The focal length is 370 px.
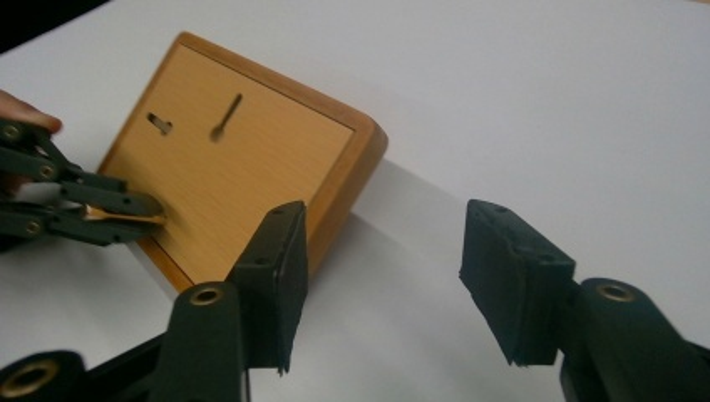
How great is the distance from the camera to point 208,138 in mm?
197

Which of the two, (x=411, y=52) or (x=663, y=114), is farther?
(x=411, y=52)

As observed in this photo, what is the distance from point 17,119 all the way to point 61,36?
1.072 feet

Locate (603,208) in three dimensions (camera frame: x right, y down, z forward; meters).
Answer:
(0.131, 0.004, 0.190)

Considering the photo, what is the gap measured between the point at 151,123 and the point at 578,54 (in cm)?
29.5

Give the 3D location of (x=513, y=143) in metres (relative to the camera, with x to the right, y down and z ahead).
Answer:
(0.098, -0.036, 0.225)

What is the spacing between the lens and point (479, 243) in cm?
8.7

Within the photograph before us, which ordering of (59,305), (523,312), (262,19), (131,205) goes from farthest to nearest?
(262,19) > (59,305) > (131,205) > (523,312)

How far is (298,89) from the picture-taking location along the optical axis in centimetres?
17.7

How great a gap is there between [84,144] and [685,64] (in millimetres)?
440

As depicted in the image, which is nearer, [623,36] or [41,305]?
[41,305]

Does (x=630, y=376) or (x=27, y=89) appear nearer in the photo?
(x=630, y=376)

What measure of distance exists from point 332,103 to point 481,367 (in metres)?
0.134

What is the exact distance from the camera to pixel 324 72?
0.298 m

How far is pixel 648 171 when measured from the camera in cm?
19.8

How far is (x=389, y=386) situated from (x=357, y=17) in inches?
12.33

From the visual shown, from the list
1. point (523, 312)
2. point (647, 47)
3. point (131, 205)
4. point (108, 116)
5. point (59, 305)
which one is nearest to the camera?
point (523, 312)

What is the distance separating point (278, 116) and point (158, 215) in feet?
0.271

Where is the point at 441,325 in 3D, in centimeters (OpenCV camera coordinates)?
(4.0, 5.8, 16.9)

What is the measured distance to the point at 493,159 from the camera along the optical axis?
0.219 m

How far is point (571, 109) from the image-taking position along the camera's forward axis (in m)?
0.232

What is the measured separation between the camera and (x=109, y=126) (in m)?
0.299

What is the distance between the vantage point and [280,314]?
2.80 inches
